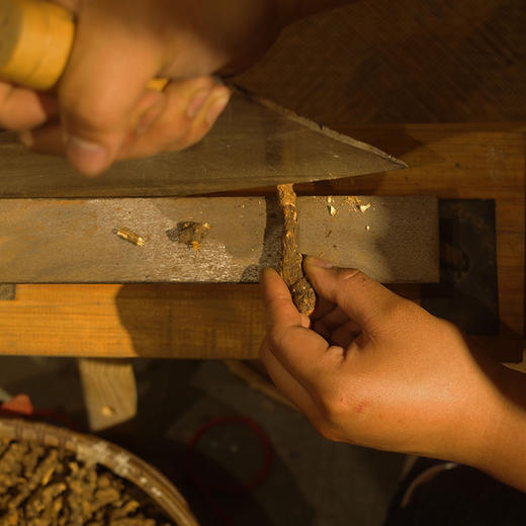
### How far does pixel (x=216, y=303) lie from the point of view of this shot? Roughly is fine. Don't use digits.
Forty-three centimetres

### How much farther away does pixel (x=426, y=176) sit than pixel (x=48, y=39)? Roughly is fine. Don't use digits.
Seventeen centimetres

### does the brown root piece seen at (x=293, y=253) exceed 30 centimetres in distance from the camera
Yes

